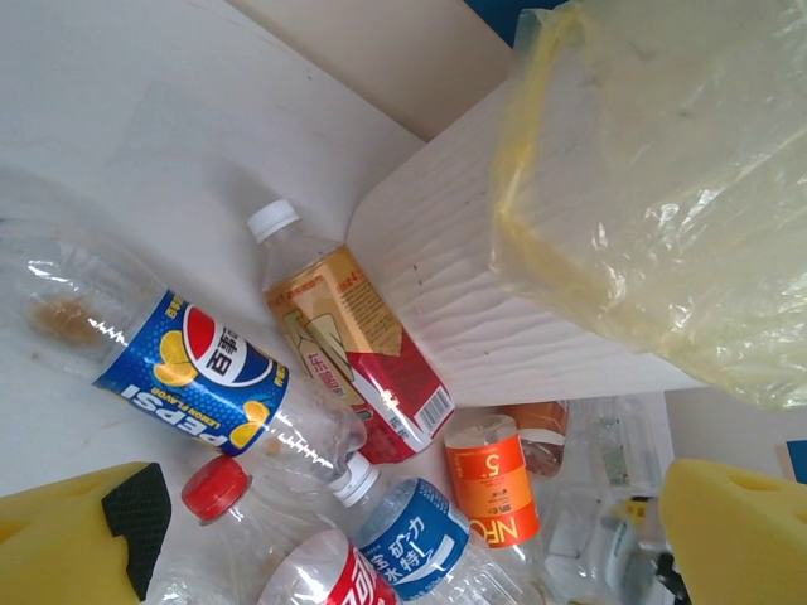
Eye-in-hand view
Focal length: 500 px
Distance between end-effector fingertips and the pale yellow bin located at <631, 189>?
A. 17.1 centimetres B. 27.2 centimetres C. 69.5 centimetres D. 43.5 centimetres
A. 17.1 centimetres

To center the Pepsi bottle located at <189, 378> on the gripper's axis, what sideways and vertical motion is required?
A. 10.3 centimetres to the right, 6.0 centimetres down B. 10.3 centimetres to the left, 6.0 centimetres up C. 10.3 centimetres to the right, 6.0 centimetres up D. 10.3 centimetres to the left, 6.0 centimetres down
D. 10.3 centimetres to the left, 6.0 centimetres down

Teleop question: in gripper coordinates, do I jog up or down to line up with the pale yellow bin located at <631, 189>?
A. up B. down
A. up

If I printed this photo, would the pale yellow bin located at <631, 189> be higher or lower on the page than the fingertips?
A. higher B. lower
A. higher

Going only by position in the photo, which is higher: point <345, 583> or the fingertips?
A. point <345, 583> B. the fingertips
B. the fingertips

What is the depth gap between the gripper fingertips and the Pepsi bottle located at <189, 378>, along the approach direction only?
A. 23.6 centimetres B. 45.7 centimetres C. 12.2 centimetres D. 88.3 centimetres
C. 12.2 centimetres

